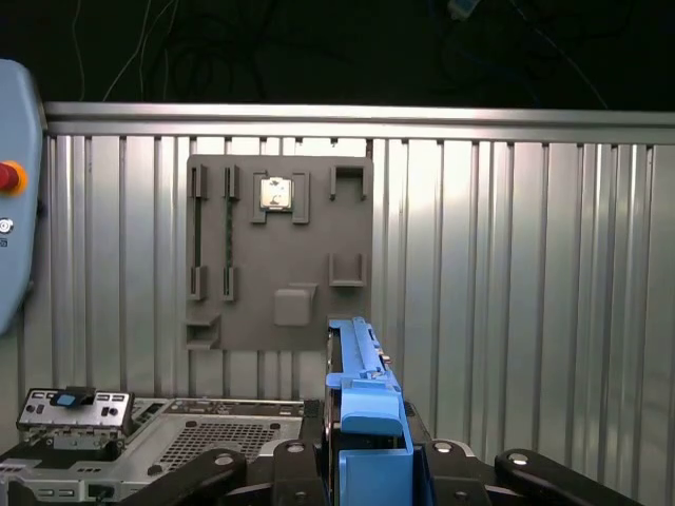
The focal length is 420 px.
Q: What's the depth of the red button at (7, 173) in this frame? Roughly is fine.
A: The camera is 421 mm from the red button at (7, 173).
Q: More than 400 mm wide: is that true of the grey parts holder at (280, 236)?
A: No.
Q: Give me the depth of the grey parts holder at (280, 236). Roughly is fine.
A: Close to 466 mm.
